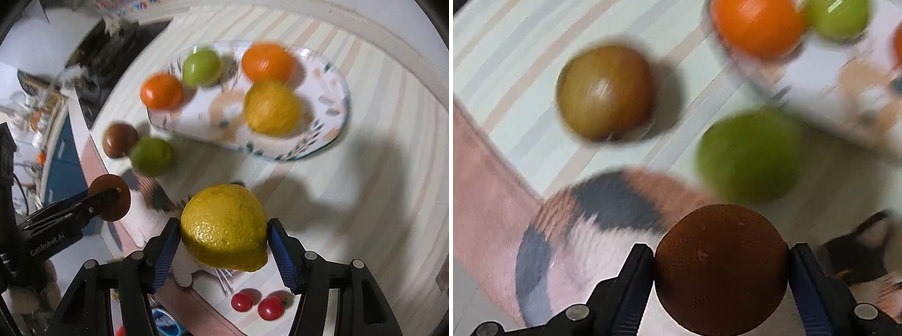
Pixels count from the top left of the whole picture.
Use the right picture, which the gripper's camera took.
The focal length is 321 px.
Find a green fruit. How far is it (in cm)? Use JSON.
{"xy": [748, 155], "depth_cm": 16.5}
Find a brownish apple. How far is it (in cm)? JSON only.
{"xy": [607, 94], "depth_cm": 15.6}
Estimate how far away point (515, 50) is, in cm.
21.3
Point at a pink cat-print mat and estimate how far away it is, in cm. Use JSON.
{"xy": [455, 151], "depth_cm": 19.1}
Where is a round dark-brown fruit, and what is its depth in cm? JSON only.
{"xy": [722, 255], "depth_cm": 10.7}
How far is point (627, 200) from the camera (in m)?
0.202
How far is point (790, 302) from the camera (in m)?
0.199
